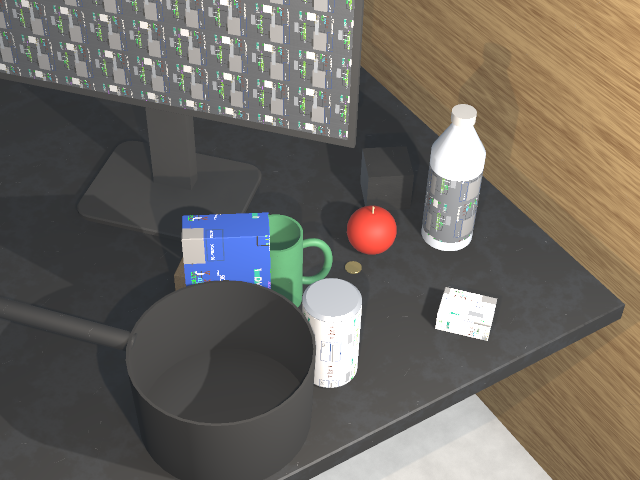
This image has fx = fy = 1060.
Can you estimate how far the bottle seen at (454,183) is from the pot seen at (210,376)?
[A] 57 cm
[B] 38 cm
B

What distance separates the monitor seen at (185,78) from the camera?
[A] 45 cm
[B] 132 cm
[C] 226 cm
[D] 77 cm
B

What distance is the box seen at (466,313) from the camera at?
[A] 267 cm
[B] 128 cm
[C] 61 cm
[D] 557 cm
B

Is the camera closer to the spot at (335,473) than to the spot at (195,282)?
[A] No
[B] Yes
A

Could you estimate how far the spot at (615,27) is from the camera?
[A] 143 cm
[B] 238 cm
A

The spot at (419,240) is how far from the camera?
[A] 292 cm
[B] 203 cm
[C] 419 cm
[D] 141 cm
D

